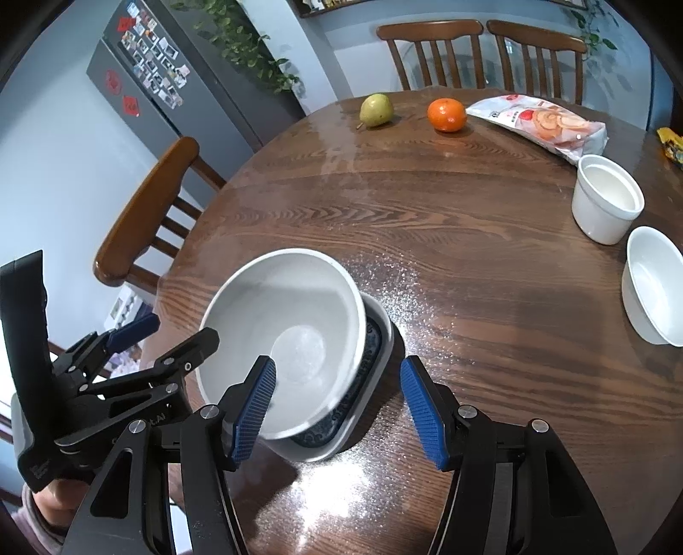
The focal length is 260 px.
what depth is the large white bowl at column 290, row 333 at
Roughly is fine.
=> Approx. 0.23m.
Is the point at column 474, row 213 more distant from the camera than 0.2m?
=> Yes.
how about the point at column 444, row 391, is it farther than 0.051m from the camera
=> Yes.
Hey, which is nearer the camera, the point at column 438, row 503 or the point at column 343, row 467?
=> The point at column 438, row 503.
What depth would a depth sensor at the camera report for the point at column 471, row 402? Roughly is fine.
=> Approx. 0.16m.
